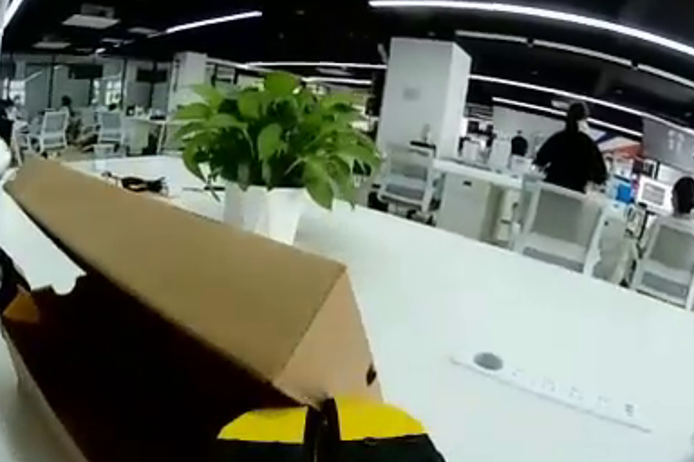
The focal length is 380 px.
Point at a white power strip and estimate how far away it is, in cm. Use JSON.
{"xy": [544, 388], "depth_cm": 38.0}
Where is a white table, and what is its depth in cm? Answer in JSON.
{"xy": [557, 453], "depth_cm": 27.5}
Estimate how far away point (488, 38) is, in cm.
439.6
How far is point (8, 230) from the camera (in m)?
0.598
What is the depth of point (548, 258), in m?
1.842
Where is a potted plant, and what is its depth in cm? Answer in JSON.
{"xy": [275, 148], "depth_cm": 56.3}
